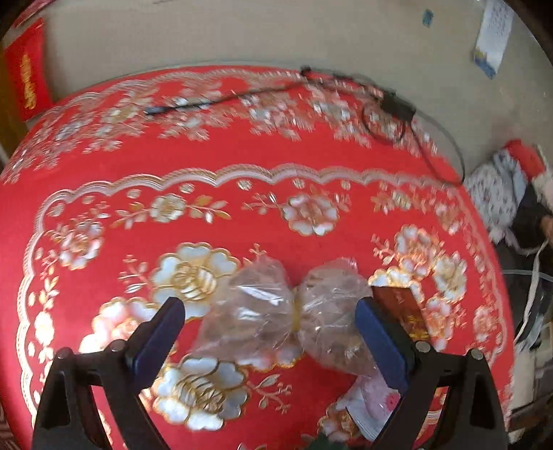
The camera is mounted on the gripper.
Depth of the surface at (339, 89) from the viewer?
Options: 35.5cm | 56.3cm
Answer:
35.5cm
Check which of the surface at (266, 277) and the surface at (395, 280) is farther from the camera.
Options: the surface at (266, 277) | the surface at (395, 280)
Answer:
the surface at (395, 280)
How distant is the surface at (145, 235) from the surface at (182, 289)?
Options: 25.3cm | 11.6cm | 5.3cm
Answer:
5.3cm
nearer the camera? the surface at (182, 289) or the surface at (149, 366)
Options: the surface at (149, 366) | the surface at (182, 289)
Answer:
the surface at (149, 366)
